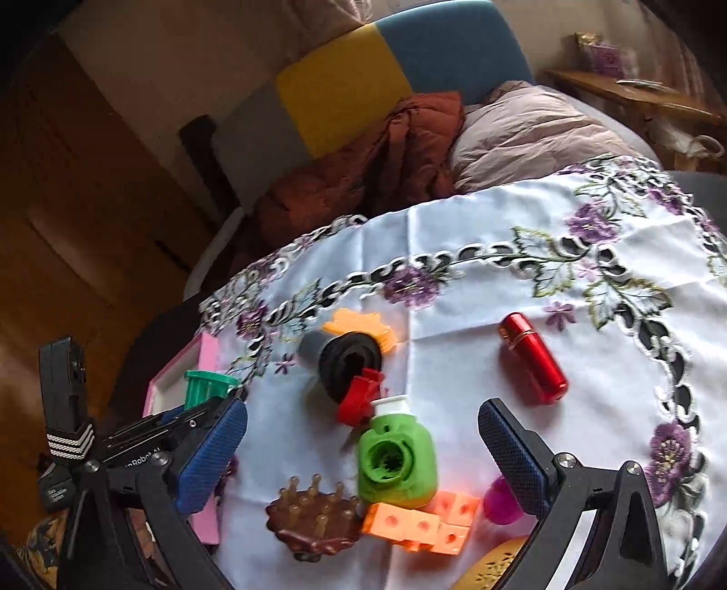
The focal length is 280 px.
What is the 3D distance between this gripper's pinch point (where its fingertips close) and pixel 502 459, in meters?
0.07

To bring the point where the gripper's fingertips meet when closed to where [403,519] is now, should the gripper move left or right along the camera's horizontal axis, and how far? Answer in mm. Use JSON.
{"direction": "right", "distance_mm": 22}

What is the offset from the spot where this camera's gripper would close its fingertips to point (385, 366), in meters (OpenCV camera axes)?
(0.020, 0.005, 0.106)

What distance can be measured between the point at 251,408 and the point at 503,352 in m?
0.25

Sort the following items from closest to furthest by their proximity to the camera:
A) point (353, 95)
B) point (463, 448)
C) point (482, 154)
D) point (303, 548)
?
point (303, 548) → point (463, 448) → point (482, 154) → point (353, 95)

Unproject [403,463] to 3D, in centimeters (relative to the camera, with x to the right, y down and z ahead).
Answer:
(2.4, 8.5, 14.6)

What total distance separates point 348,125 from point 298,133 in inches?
6.73

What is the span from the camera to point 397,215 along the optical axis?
35.6 cm

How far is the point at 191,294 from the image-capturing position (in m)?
0.74

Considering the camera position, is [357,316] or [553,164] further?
[553,164]

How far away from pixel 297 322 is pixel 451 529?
263 millimetres

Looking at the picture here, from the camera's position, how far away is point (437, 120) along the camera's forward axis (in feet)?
1.51

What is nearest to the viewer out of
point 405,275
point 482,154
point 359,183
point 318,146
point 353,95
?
point 405,275

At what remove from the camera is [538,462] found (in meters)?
0.06

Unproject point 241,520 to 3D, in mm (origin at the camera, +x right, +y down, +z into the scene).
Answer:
(-113, 191, 193)

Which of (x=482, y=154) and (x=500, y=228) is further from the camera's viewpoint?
(x=482, y=154)

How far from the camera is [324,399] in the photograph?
24.1cm

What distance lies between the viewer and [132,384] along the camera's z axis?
1.846 feet

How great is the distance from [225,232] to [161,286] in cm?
49.8

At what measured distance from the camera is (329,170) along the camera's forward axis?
0.67 meters

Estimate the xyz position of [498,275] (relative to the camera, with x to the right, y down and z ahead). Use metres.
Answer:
(0.125, -0.038, 0.232)

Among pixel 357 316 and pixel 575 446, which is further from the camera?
pixel 357 316

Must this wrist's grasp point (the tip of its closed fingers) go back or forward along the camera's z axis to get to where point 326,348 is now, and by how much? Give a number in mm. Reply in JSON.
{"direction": "forward", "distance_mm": 81}

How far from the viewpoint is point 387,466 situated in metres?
0.16

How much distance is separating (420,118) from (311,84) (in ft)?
1.42

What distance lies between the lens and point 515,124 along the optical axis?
0.35 m

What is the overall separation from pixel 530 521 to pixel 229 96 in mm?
1447
